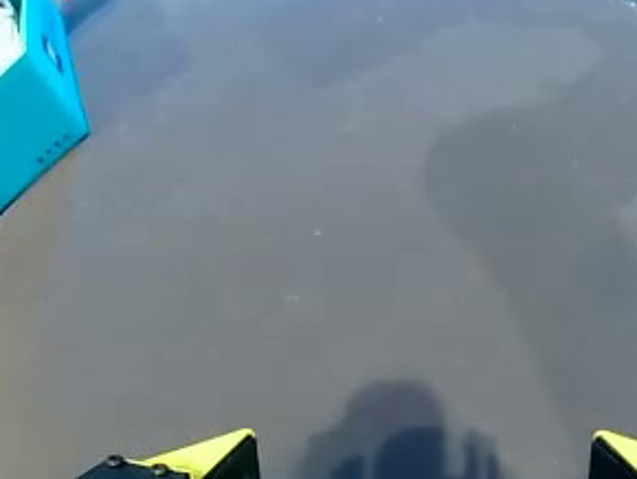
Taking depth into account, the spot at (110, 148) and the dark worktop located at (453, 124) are 36 cm apart.
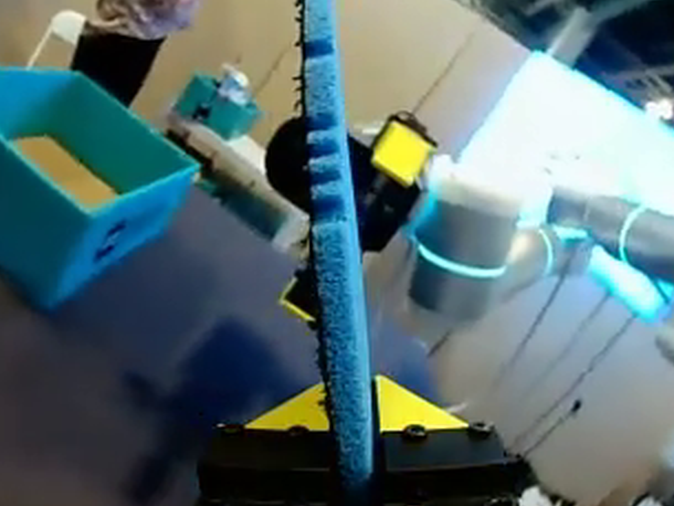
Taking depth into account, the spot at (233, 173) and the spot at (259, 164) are 35 cm apart.
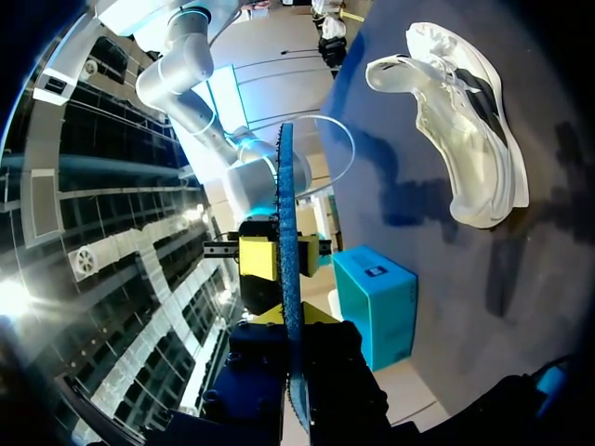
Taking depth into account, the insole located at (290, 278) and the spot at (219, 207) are 236 cm apart.
